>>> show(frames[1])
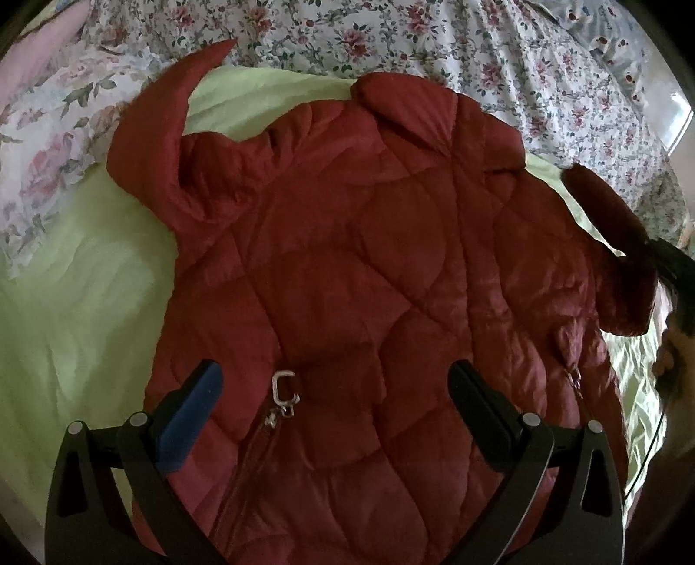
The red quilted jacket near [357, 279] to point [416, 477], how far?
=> 149 millimetres
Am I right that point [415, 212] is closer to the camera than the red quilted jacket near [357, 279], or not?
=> no
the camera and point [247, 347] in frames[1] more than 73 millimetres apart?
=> yes
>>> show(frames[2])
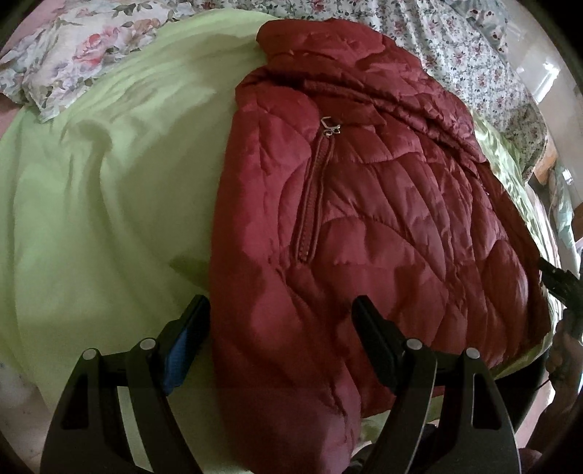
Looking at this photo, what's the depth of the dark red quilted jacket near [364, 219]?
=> 162 millimetres
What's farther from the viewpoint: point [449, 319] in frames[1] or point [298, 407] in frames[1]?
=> point [449, 319] in frames[1]
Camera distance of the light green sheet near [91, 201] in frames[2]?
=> 135 millimetres
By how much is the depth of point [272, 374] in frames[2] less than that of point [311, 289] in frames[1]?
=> 96 millimetres
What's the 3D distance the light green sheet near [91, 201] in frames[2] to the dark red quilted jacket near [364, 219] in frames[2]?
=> 223 millimetres
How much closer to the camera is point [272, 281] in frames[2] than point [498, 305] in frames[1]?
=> 109 millimetres
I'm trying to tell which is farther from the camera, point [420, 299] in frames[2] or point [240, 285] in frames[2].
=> point [420, 299] in frames[2]
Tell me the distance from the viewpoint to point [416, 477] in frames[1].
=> 141 millimetres
